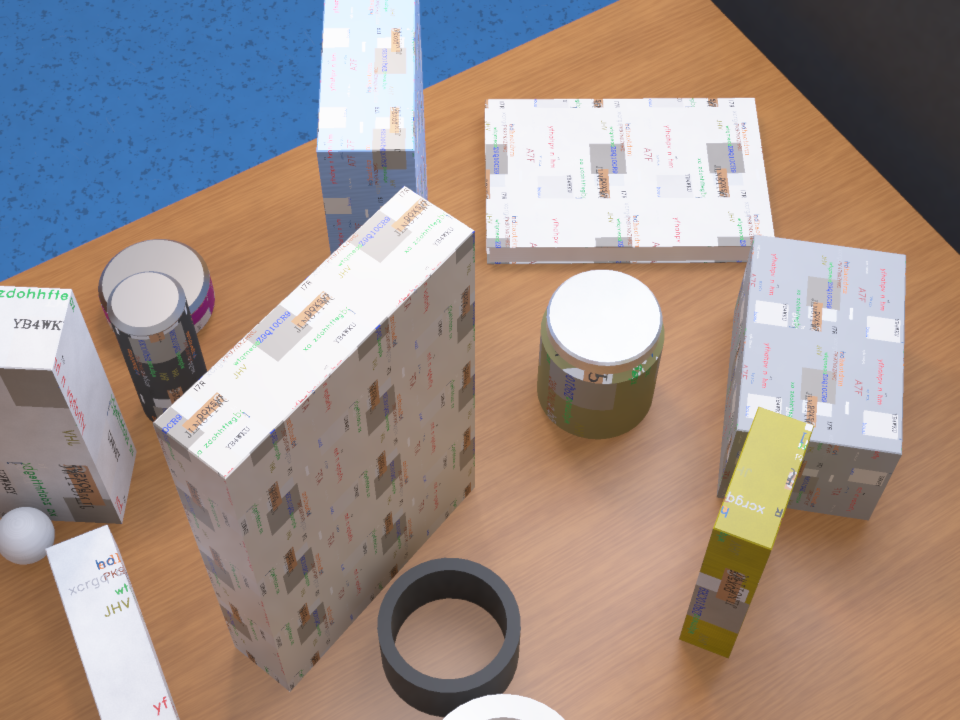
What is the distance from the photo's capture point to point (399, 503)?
964 millimetres

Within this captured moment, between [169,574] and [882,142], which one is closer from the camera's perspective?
[169,574]

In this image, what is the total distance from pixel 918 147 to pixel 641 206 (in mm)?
257

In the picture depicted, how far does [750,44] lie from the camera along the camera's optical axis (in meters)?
1.313

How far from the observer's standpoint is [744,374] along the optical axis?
101.2 centimetres

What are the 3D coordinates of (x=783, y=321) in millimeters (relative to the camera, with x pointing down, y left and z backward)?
(-27, -212, -1036)

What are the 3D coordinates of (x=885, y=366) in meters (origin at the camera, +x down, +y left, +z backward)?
(0.004, -0.278, -1.016)

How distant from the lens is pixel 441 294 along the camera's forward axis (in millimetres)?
829

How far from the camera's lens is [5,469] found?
997 millimetres

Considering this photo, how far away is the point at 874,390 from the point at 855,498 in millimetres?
84

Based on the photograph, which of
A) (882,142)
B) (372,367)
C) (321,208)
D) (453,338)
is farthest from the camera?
(882,142)

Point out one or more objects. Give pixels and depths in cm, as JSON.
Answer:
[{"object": "can", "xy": [156, 338], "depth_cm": 99.7}]

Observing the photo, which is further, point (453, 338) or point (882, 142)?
point (882, 142)

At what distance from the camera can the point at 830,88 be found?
1.328m

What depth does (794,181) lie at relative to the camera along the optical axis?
1230 mm

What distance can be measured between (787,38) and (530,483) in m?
0.528

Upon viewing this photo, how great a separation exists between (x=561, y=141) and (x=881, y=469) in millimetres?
394

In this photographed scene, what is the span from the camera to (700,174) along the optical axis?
120.5cm
